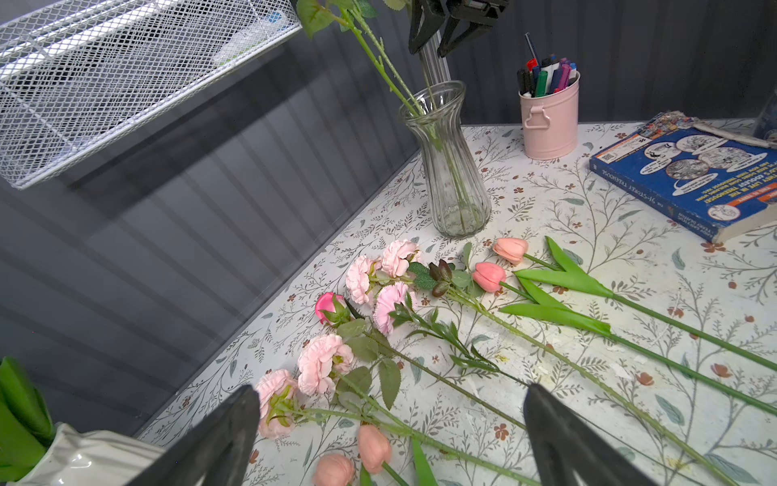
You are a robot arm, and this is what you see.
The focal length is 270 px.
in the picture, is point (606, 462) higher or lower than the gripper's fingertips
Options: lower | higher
lower
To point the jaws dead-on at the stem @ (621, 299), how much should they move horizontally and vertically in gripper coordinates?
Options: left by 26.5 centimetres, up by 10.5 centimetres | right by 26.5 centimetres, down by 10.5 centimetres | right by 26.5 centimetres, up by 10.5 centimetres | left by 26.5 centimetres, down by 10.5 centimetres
right by 26.5 centimetres, down by 10.5 centimetres
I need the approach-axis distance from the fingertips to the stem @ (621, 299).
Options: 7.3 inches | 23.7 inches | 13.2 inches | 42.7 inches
7.3 inches
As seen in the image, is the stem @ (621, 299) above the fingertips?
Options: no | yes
yes
